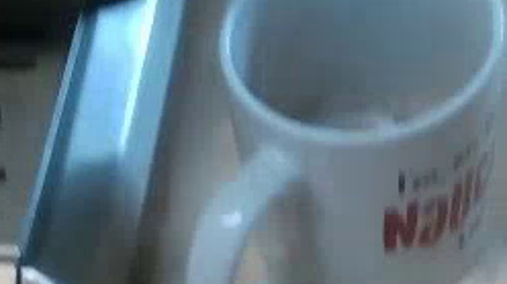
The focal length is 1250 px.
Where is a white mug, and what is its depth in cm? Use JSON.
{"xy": [360, 45], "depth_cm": 41.7}
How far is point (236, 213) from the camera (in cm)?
35.7
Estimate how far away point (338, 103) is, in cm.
43.9
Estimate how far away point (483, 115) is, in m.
0.362
